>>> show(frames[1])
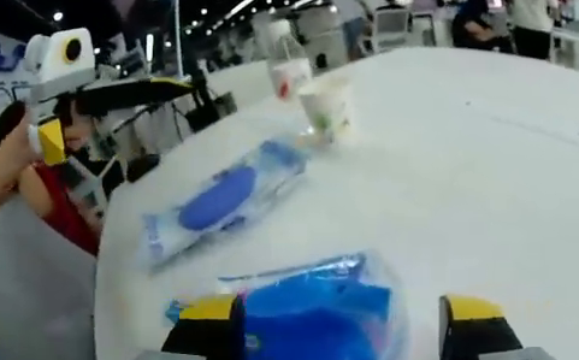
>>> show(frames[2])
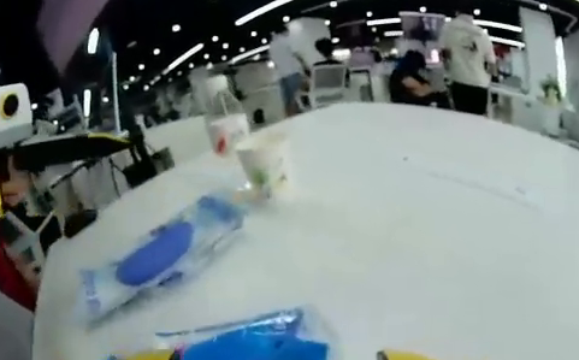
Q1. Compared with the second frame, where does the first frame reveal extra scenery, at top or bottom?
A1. Bottom.

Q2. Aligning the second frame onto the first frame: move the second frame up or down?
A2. Up.

